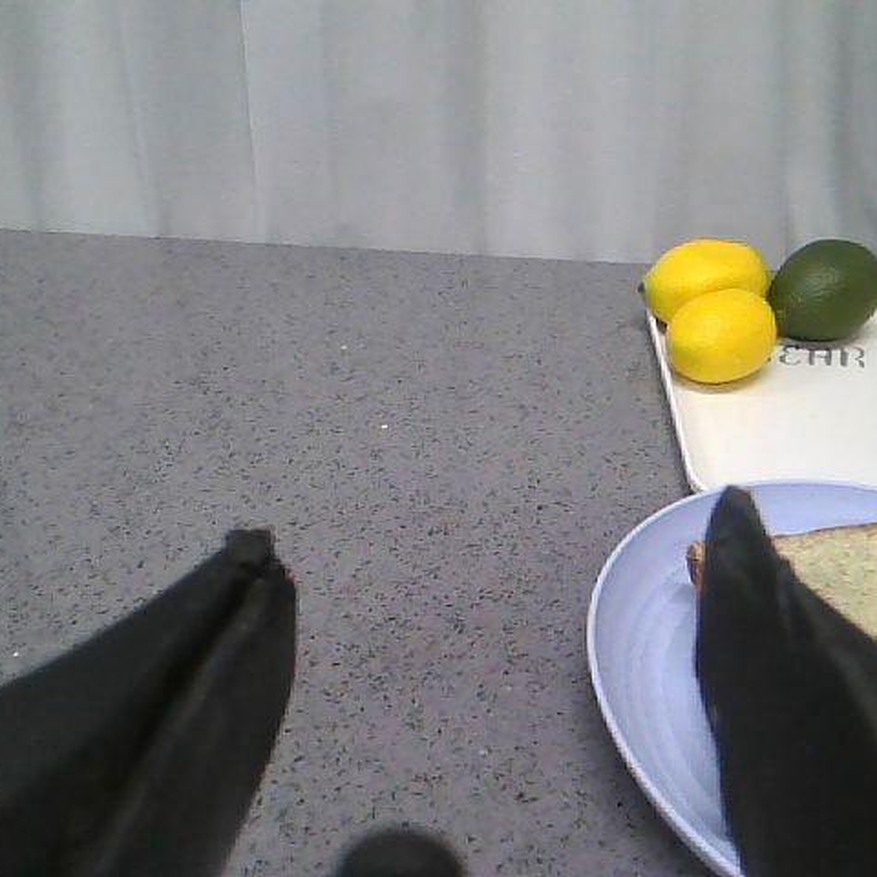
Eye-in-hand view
Does the lemon at pixel (722, 337) measure less than 12 centimetres from side to side?
=> Yes
